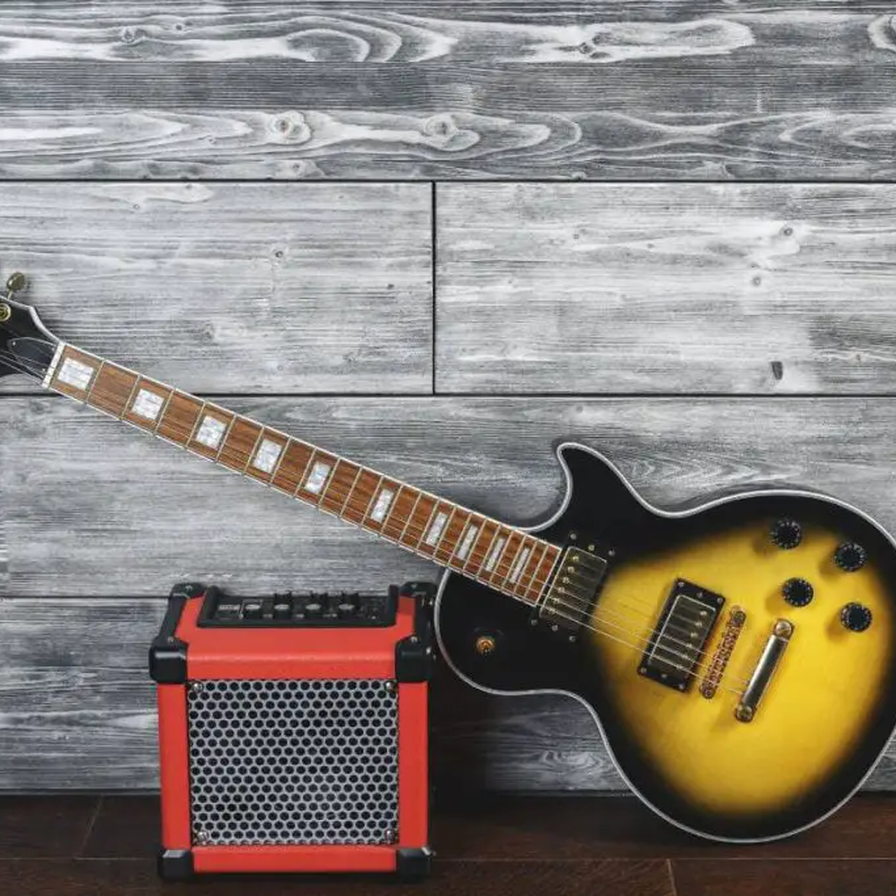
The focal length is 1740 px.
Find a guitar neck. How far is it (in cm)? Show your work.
Position in the image: (312, 478)
Endpoints: (51, 365), (551, 573)
Size in the image = sqrt((551 - 51)**2 + (573 - 365)**2) = 542 px
True size ~ 46.7 cm
Distance from the camera = focal length * true size / size in the image = 1740 * 46.7 / 542 = 149.9 cm
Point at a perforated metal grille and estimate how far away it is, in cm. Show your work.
Position in the image: (293, 761)
Endpoints: (190, 761), (395, 764)
Size in the image = sqrt((395 - 190)**2 + (764 - 761)**2) = 205 px
True size ~ 17.5 cm
Distance from the camera = focal length * true size / size in the image = 1740 * 17.5 / 205 = 148.5 cm
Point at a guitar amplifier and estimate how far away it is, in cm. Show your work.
Position in the image: (293, 732)
Endpoints: (272, 870), (314, 596)
Size in the image = sqrt((314 - 272)**2 + (870 - 596)**2) = 277 px
True size ~ 23.7 cm
Distance from the camera = focal length * true size / size in the image = 1740 * 23.7 / 277 = 148.9 cm
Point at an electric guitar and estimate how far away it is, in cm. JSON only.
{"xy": [573, 596], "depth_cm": 150.9}
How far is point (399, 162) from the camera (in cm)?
153.3
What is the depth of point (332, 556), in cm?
159.2
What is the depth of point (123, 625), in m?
1.60
